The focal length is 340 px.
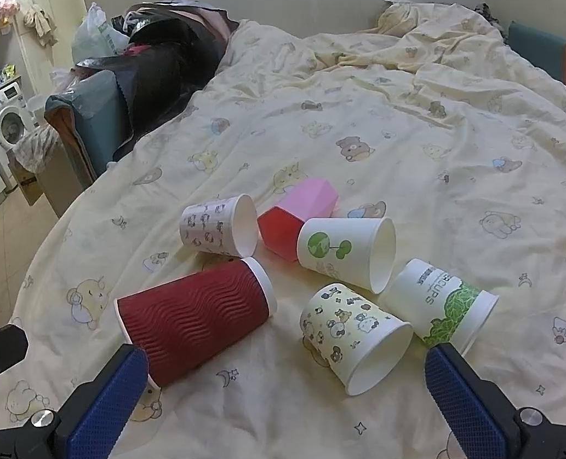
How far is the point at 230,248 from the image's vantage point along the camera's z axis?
1.147 feet

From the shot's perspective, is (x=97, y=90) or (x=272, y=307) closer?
(x=272, y=307)

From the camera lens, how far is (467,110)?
601 mm

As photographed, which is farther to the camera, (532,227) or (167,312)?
(532,227)

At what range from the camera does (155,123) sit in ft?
2.53

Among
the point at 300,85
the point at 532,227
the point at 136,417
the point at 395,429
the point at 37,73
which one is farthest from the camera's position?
the point at 37,73

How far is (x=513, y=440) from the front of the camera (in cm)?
5.2

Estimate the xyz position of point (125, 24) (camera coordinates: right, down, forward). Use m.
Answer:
(-0.659, -0.874, 1.112)

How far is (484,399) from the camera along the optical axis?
0.07 m

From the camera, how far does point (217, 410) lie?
0.794ft

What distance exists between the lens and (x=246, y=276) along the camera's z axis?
0.28 m

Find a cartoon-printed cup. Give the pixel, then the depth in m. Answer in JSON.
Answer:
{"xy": [352, 336], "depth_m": 0.224}

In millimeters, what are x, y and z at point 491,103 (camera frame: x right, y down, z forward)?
(475, -298, 628)

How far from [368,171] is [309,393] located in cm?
32.7

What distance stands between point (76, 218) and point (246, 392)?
342mm

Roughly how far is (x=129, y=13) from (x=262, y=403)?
4.888 feet

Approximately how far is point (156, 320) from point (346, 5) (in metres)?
1.61

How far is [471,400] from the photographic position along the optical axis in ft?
0.23
